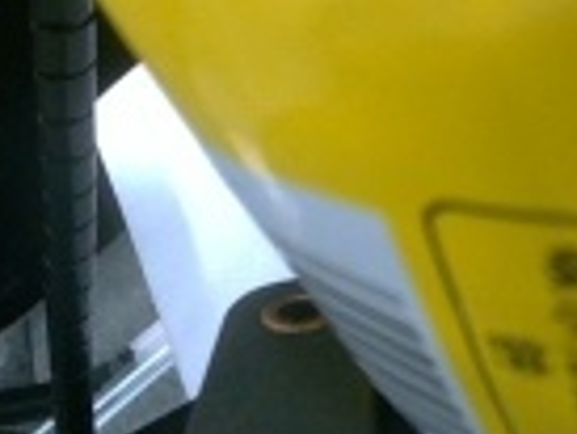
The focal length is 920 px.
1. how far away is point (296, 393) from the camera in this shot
90 mm
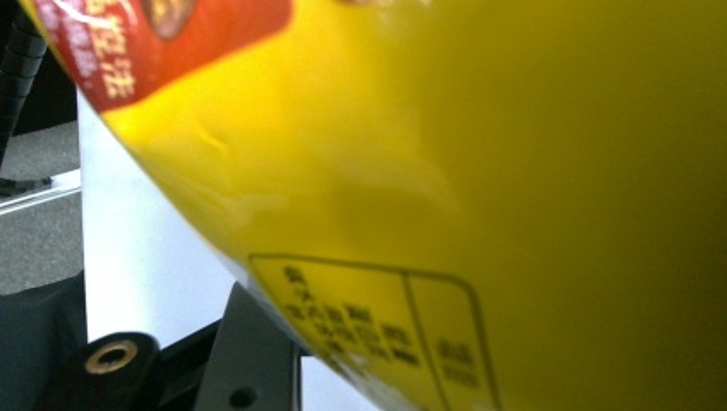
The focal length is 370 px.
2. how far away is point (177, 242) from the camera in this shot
175 mm
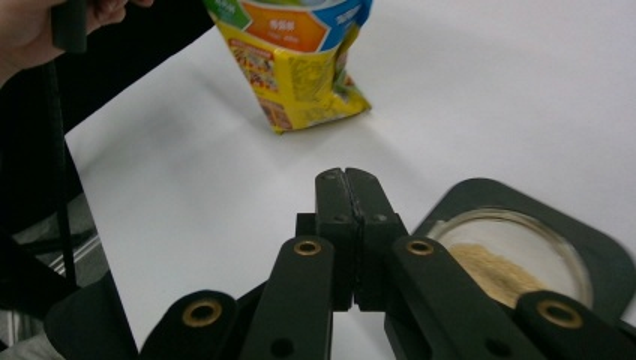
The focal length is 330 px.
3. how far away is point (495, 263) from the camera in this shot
138 mm
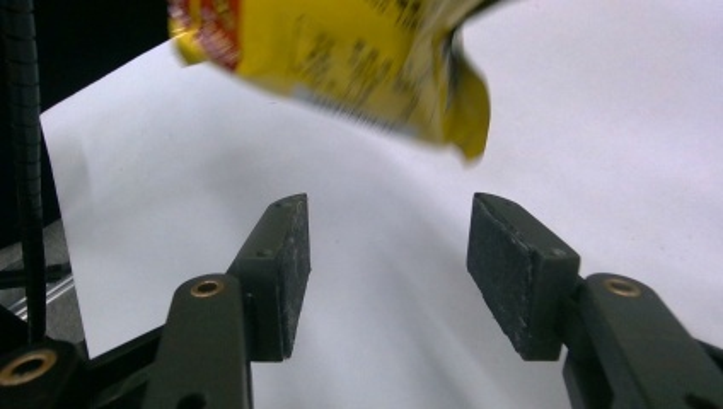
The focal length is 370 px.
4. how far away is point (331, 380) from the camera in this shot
147 mm
